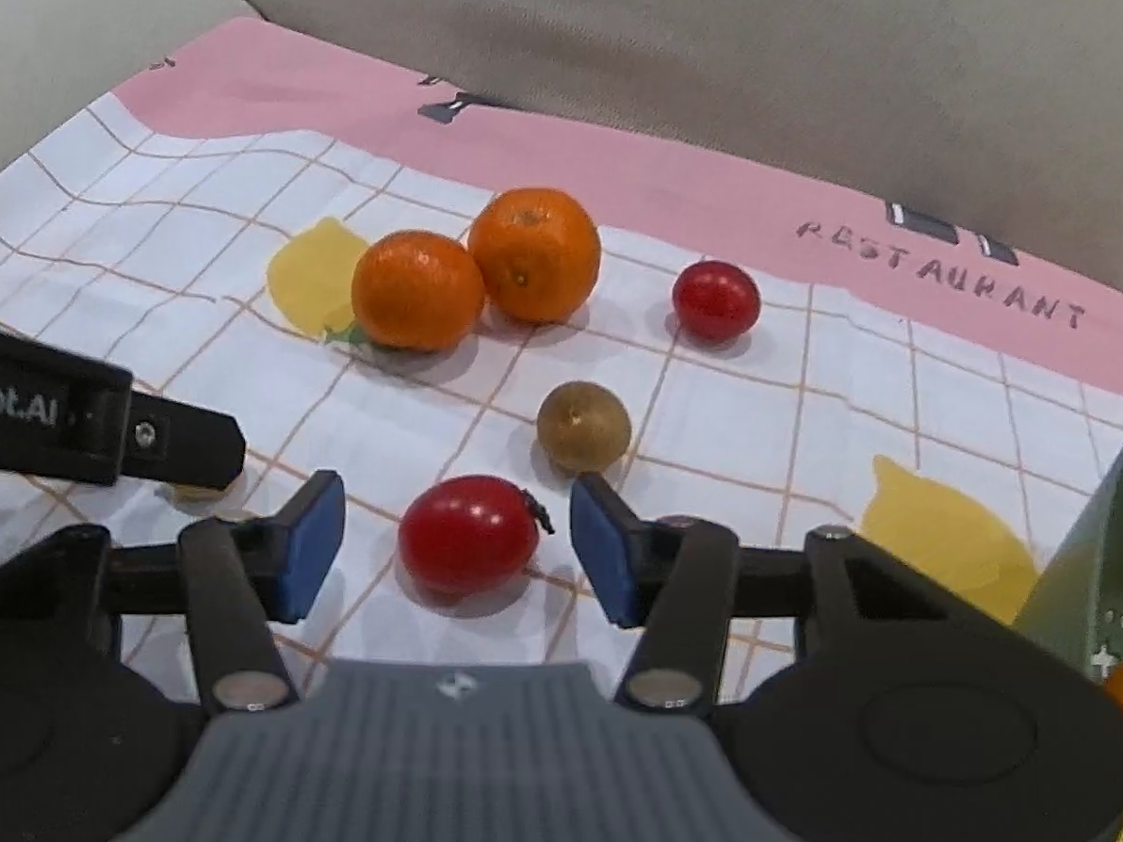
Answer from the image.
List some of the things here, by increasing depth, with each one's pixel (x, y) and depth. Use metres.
red cherry tomato: [463, 536]; 0.163 m
yellow fruit: [937, 529]; 0.176 m
brown round fruit: [582, 426]; 0.188 m
red cherry tomato: [713, 300]; 0.235 m
yellow fruit: [309, 279]; 0.267 m

